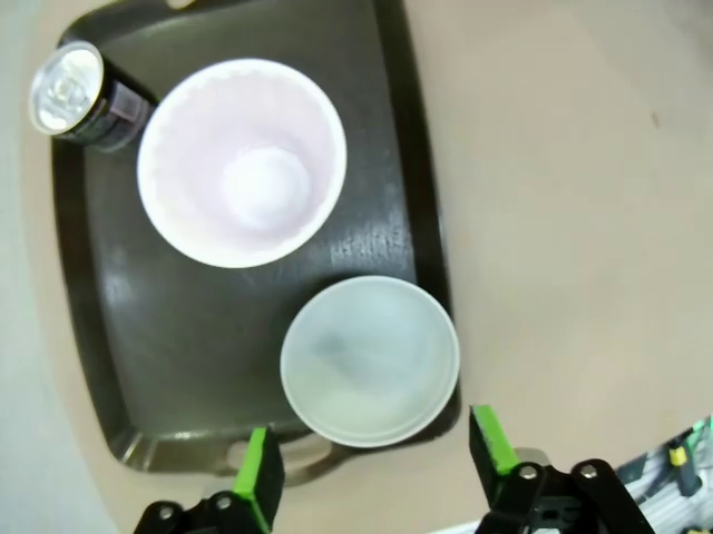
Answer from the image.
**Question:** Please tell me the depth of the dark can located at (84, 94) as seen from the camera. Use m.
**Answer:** 0.15

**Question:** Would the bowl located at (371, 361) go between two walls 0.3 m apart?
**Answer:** Yes.

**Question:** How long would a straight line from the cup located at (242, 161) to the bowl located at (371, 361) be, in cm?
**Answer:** 18

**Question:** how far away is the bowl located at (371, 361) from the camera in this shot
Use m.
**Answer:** 0.30

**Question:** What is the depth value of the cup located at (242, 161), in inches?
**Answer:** 11

